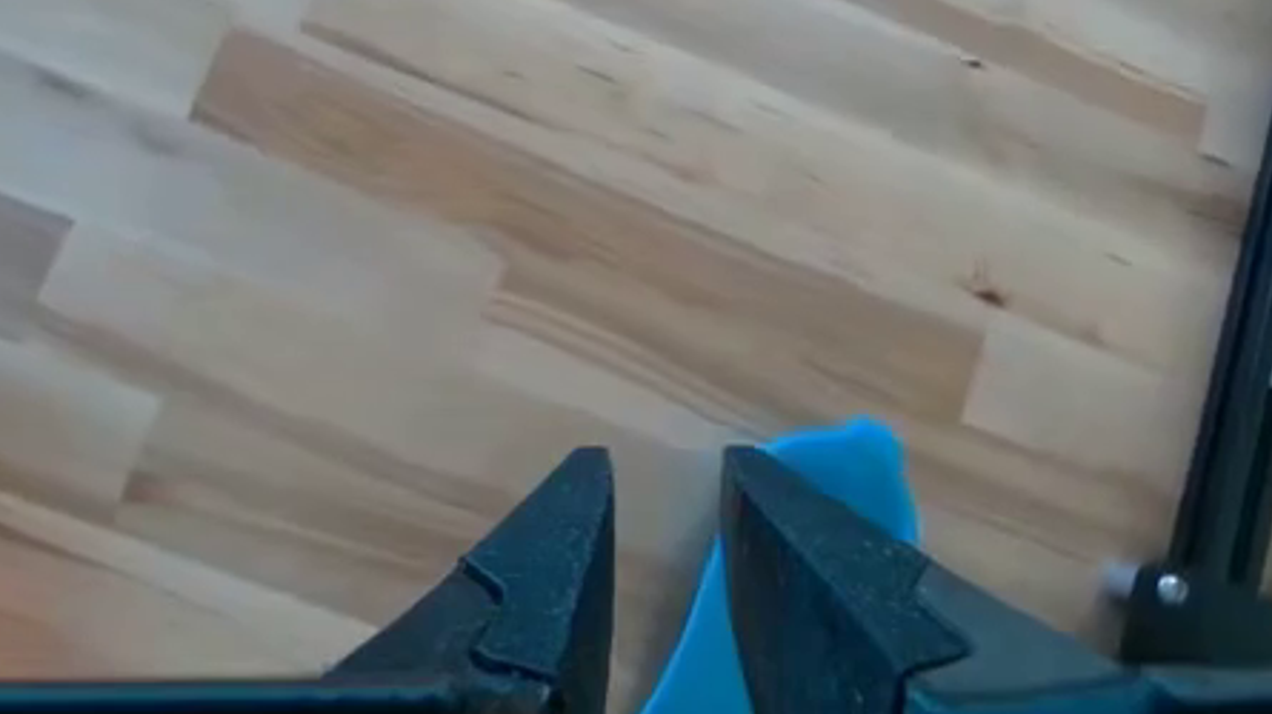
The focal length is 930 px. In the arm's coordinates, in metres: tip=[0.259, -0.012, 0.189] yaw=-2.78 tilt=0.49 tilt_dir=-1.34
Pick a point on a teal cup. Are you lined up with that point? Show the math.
Teal cup: pixel (698, 701)
Going straight down, the gripper lands at: (576, 459)
Gap right in the image ≈ 0.037 m
Gap up in the image ≈ -0.074 m
Image right, in the arm's axes = (cos(yaw), sin(yaw)) = (cos(-2.78), sin(-2.78)) = (-0.935, -0.354)
Image up, in the arm's axes = (-sin(yaw), cos(yaw)) = (0.354, -0.935)
Move = gap right × image right + gap up × image up = 0.037 × (-0.935, -0.354) + (-0.074) × (0.354, -0.935) = (-0.061, 0.056) m
Target = tip + move = (0.259, -0.012) + (-0.061, 0.056) = (0.198, 0.044) m
Distance to move = √((-0.061)² + 0.056²) = 0.083 m
Lined up (within 0.02 m)? 0.083 ≥ 0.02, so no
